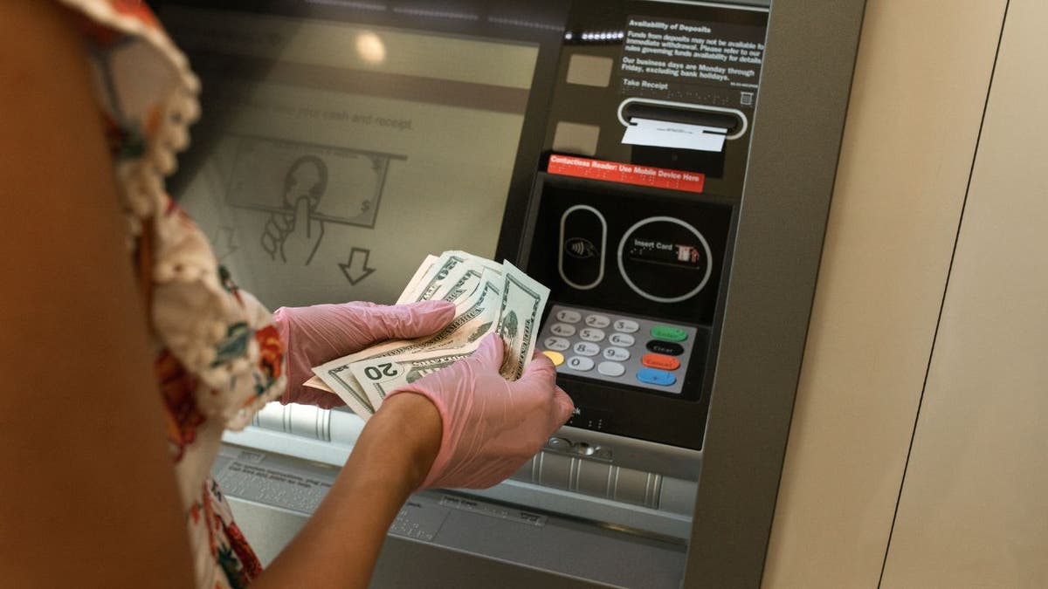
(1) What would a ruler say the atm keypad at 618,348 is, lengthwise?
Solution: 11 cm
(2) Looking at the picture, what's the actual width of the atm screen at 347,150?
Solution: 26 cm
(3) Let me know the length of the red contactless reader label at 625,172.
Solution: 11 cm
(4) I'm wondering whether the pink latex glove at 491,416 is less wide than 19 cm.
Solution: yes
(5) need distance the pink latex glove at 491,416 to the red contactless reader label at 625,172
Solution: 25 cm
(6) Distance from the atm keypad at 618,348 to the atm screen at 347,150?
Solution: 28 cm
